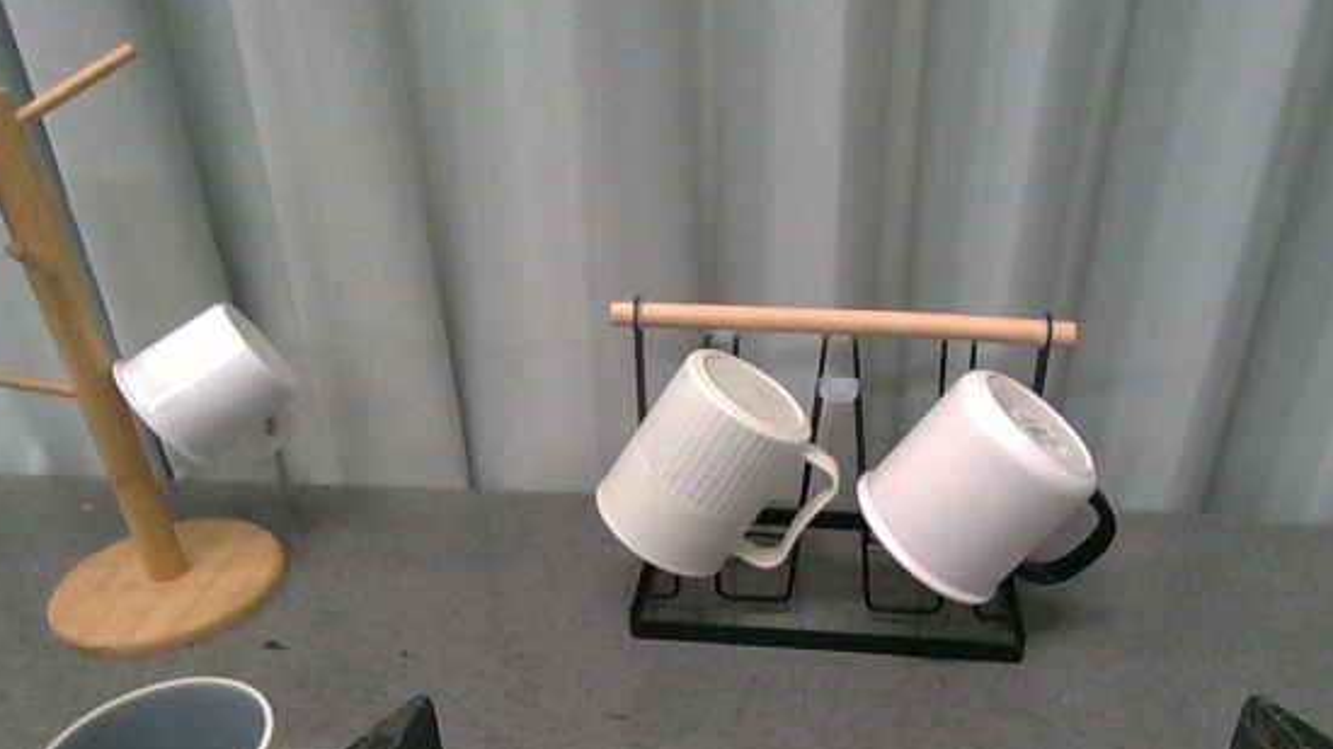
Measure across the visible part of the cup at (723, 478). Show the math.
Actual span ≈ 11.4 cm
Opposite edges: (661, 568), (784, 392)
Span in the image = sqrt((784 - 661)^2 + (568 - 392)^2) = 215 px
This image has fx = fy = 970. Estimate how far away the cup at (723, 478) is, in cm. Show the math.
Distance = focal length * actual span / span in the image = 970 * 11.4 / 215 = 51.4 cm
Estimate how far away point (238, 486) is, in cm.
70.8
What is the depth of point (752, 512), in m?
0.51
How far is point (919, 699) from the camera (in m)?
0.51
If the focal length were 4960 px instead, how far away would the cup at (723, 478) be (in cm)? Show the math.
Distance = focal length * actual span / span in the image = 4960 * 11.4 / 215 = 263.0 cm
